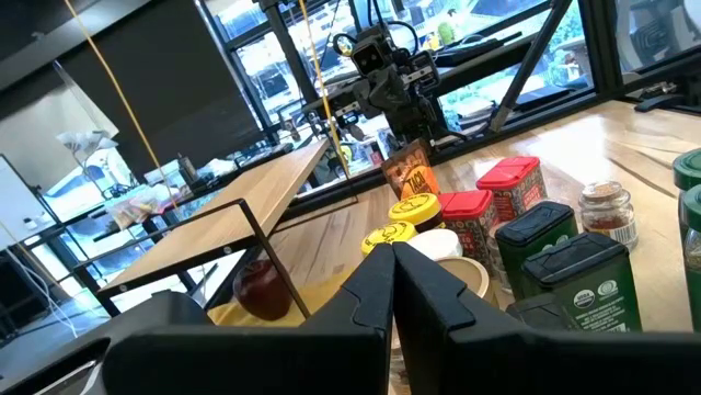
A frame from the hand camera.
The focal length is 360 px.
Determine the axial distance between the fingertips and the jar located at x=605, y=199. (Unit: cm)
19.4 centimetres.

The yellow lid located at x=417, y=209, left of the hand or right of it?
I'm going with right.

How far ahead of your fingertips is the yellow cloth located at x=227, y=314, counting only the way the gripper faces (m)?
Around 0.298 metres to go.

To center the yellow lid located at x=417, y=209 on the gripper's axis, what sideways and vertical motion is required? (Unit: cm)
Go 4.9 centimetres right and 6.6 centimetres down.

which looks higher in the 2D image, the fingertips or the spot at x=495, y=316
In the 2D image, the fingertips appear higher than the spot at x=495, y=316.

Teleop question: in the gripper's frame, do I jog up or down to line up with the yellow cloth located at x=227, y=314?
It's down in the gripper's frame.

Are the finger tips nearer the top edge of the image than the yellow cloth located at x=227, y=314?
Yes.

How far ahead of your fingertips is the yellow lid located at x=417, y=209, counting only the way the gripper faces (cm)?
It's 21.7 centimetres.

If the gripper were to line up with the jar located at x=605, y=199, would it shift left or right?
Confirmed: right.

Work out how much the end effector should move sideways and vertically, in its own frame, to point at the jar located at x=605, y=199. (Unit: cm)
Go 20.9 centimetres right and 4.7 centimetres down.

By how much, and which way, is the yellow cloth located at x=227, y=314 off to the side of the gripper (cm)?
My estimate is 18.2 centimetres left.

